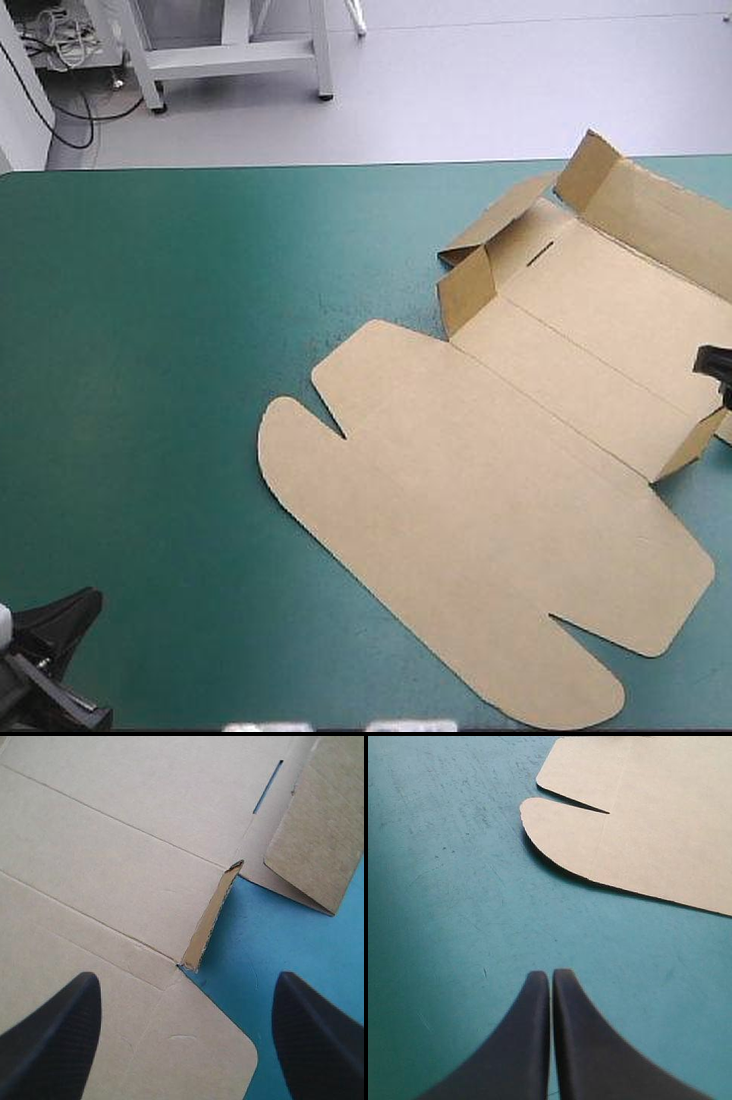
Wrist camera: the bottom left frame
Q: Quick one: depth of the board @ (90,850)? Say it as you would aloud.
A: Thirty-seven centimetres
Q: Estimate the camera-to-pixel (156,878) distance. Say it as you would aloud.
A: Thirty-six centimetres
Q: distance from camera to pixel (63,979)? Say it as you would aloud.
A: Thirty-six centimetres
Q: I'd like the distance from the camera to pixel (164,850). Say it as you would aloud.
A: Thirty-six centimetres
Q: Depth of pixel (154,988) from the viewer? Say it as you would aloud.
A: Thirty-five centimetres
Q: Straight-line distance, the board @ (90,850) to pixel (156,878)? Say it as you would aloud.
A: Seven centimetres
